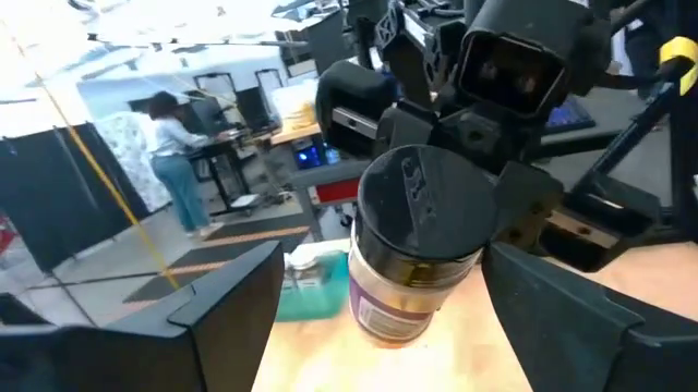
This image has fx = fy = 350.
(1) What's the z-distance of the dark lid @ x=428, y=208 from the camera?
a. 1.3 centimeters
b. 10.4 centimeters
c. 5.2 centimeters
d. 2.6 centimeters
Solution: b
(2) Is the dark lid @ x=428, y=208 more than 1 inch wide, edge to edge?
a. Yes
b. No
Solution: a
